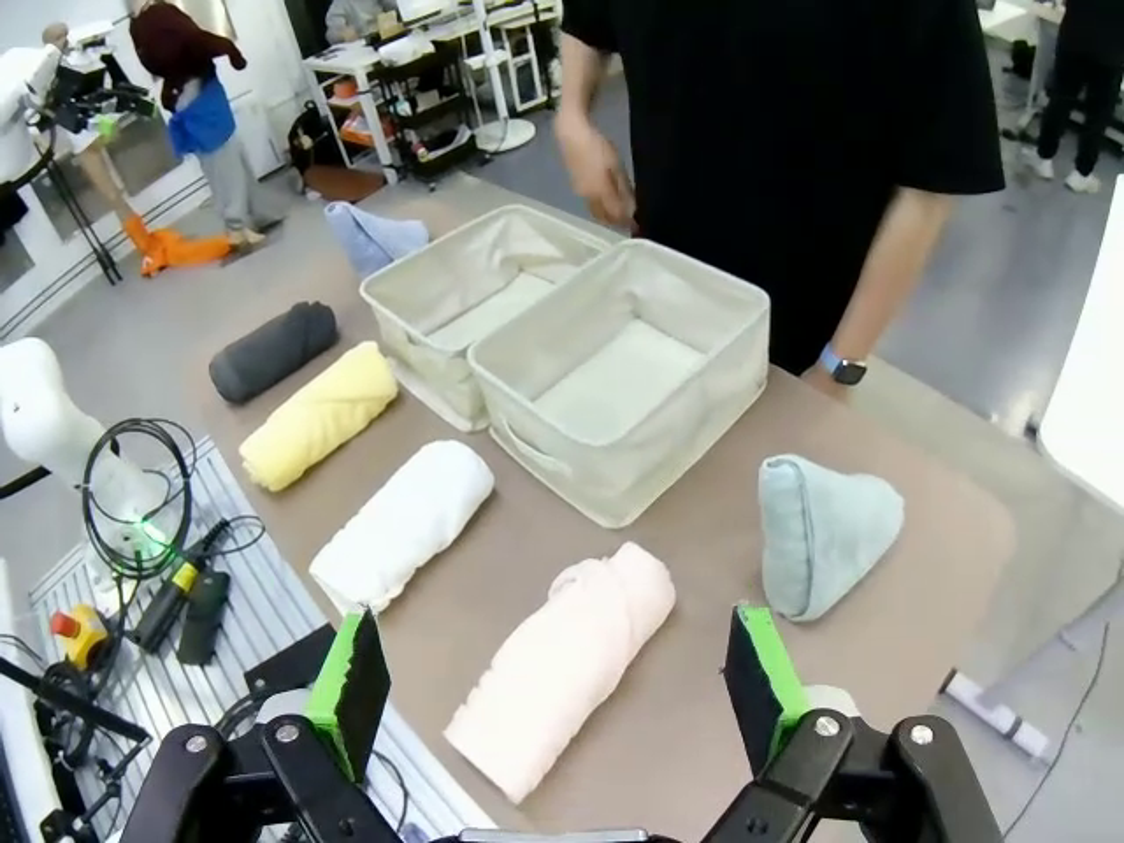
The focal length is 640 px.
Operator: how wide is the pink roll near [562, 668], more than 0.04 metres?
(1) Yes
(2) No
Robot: 1
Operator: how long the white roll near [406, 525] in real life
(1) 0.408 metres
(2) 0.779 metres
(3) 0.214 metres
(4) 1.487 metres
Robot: 3
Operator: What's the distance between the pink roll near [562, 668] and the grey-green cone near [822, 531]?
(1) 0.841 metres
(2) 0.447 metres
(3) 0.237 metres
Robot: 3
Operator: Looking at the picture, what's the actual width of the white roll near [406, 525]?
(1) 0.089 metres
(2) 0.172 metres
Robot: 1
